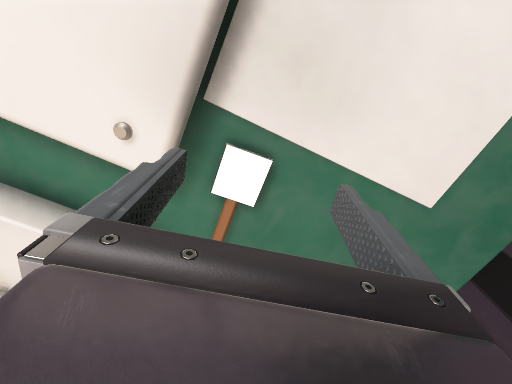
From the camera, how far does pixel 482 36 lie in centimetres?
22.0

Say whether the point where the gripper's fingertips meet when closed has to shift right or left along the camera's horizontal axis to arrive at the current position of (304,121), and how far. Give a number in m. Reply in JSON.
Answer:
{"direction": "right", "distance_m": 0.044}

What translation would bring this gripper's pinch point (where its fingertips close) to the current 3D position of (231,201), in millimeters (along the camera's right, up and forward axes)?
(-32, -18, 101)

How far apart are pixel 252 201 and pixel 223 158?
0.058 meters

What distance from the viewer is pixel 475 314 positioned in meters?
0.599

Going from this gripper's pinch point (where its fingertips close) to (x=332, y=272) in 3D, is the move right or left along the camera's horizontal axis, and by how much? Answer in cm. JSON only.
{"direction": "right", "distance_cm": 1.8}

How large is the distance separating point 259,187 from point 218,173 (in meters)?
0.046

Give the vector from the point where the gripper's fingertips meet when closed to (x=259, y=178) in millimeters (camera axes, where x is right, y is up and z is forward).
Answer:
(0, 7, 86)

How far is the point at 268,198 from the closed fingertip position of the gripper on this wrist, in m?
0.109

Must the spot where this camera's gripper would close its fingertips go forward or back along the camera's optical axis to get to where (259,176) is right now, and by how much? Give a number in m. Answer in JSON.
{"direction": "forward", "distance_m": 0.085}

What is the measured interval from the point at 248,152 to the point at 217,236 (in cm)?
11.3

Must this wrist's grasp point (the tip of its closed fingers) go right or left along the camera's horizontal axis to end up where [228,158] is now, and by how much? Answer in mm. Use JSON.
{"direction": "left", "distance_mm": 32}

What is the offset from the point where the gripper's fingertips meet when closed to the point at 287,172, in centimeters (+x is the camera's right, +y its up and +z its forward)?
(3.1, 1.4, 9.4)

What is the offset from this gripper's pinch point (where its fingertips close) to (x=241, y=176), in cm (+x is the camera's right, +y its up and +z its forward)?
(-2.0, 0.9, 8.5)

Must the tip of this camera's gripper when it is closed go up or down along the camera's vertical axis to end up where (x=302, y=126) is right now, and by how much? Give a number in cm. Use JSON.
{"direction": "up", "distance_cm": 5.9}

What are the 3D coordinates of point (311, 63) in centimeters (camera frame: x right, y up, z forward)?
(5.0, 11.7, 23.1)

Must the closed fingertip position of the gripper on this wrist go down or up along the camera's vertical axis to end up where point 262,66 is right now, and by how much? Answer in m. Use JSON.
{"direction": "up", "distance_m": 0.108}

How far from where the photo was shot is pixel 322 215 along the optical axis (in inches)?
11.88

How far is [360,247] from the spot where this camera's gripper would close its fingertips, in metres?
0.080

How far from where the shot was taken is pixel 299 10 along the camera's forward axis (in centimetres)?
21.4
